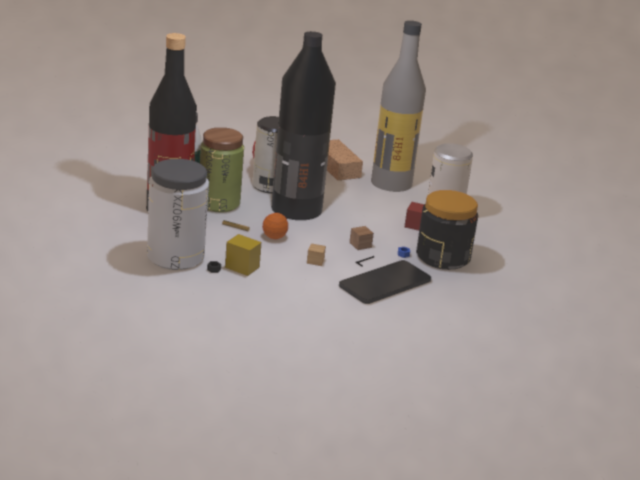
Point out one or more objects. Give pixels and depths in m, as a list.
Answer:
- jar [223,167]: 1.976 m

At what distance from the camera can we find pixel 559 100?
2.658 m

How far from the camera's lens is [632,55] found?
2.994 metres

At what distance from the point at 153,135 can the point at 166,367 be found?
469 millimetres

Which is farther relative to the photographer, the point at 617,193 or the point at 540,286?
the point at 617,193

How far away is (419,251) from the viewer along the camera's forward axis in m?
1.929

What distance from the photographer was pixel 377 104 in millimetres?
2532

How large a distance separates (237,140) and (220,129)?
50 mm

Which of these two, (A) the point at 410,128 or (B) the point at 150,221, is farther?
(A) the point at 410,128

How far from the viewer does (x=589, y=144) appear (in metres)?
2.446

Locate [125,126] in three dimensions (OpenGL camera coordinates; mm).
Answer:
(-372, 217, -2304)

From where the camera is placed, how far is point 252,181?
2.120 metres

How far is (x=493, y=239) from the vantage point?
2028 millimetres

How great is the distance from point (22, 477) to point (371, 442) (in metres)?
0.423

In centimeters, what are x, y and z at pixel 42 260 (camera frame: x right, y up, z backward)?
(-42.0, -3.1, -182.3)

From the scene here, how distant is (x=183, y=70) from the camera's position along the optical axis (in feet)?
6.218

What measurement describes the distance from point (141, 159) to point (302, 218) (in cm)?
35.0

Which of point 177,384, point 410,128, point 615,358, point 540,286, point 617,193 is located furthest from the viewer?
point 617,193
